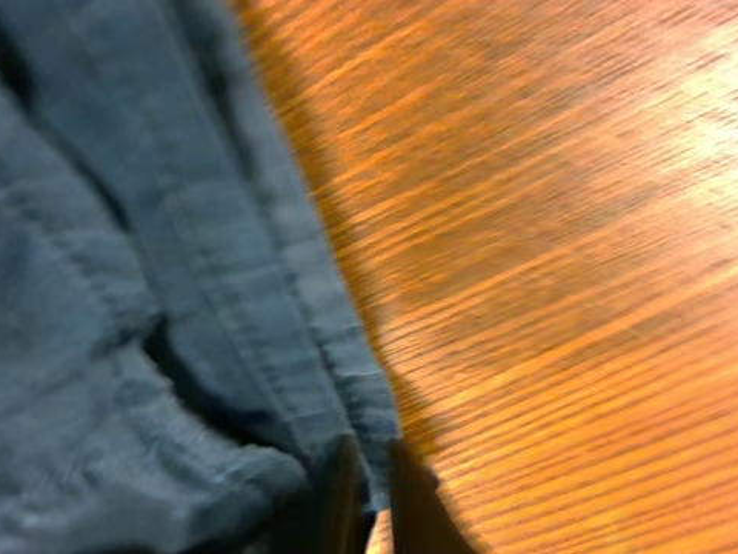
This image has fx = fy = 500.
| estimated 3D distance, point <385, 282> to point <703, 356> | 0.081 meters |
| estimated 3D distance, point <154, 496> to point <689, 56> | 0.139 meters |
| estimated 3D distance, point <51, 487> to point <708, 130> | 0.156 meters |
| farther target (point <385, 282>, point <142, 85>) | Point <385, 282> |
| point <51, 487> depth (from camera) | 0.116 meters |
